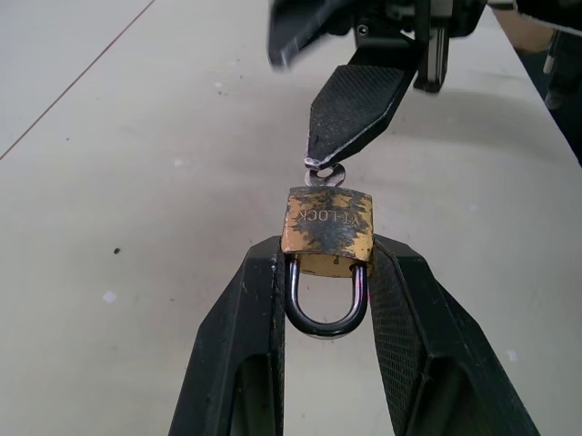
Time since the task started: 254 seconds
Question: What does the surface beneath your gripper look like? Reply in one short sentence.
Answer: It is a pale, off-white flat surface with small specks and marks.

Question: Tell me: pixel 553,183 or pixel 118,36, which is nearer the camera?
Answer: Pixel 553,183

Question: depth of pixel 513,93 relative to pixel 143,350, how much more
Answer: 16.9 centimeters

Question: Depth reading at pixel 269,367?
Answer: 6.1 centimeters

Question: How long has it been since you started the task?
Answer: 254 seconds

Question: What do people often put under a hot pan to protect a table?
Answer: A trivet

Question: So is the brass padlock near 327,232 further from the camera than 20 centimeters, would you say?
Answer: No

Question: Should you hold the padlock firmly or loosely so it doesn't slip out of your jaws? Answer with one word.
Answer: Firmly

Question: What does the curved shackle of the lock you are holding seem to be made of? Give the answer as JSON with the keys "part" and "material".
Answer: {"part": "shackle", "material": "metal"}

